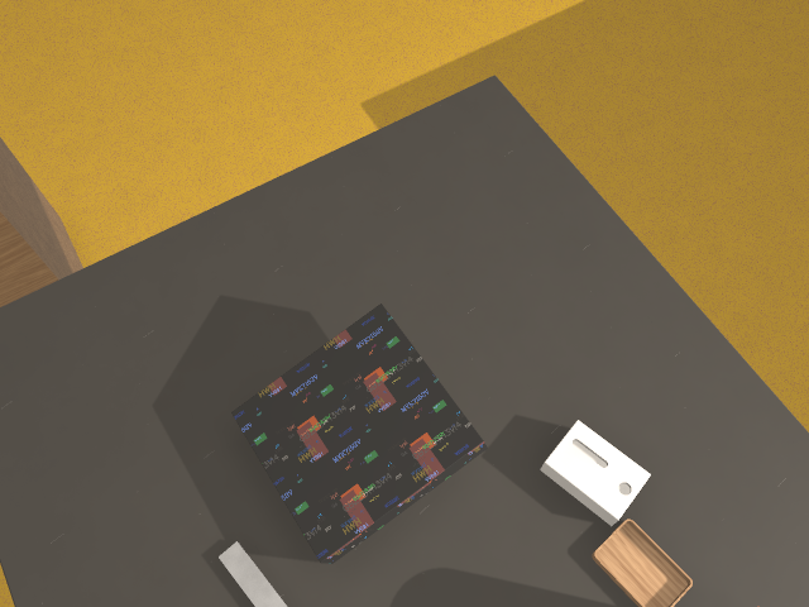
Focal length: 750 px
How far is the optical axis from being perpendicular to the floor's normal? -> around 63°
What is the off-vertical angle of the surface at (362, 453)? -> around 77°
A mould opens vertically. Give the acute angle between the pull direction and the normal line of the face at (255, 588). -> around 0°
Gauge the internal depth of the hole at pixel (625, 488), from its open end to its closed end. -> around 0.2 in
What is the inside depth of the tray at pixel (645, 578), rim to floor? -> around 0.4 in
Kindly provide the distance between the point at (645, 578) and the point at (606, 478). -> around 3.7 in
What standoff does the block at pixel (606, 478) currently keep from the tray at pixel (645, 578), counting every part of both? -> around 0.2 in
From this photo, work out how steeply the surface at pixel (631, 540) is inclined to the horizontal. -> around 0°
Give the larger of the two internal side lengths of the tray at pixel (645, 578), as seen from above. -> around 2.9 in
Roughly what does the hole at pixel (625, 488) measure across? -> around 0.5 in
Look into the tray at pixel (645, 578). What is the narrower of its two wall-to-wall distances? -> around 1.9 in
